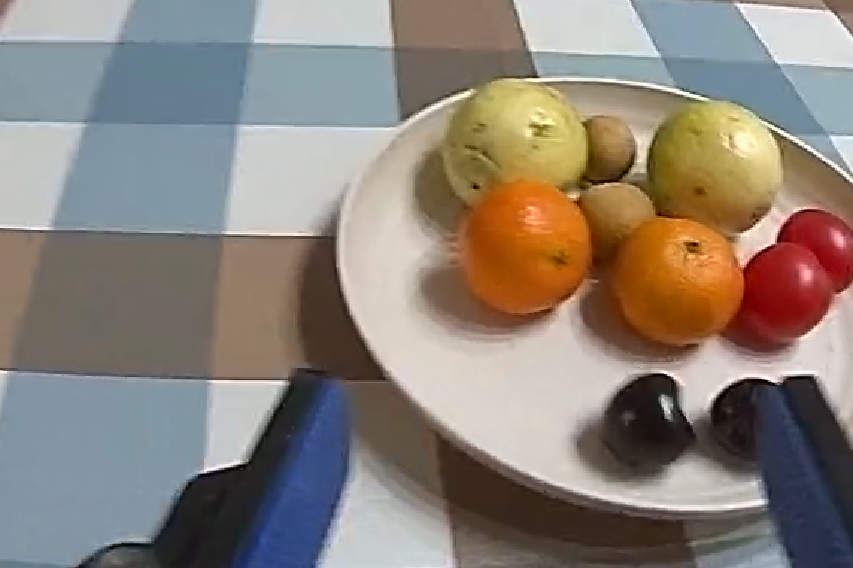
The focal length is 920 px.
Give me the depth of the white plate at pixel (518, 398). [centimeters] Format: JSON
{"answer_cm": 30.6}
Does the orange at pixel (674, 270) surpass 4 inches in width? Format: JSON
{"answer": false}
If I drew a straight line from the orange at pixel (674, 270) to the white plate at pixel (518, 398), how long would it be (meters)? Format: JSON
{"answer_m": 0.070}
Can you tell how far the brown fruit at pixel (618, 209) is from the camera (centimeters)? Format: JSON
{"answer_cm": 35.4}
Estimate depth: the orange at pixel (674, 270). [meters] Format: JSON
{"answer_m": 0.316}
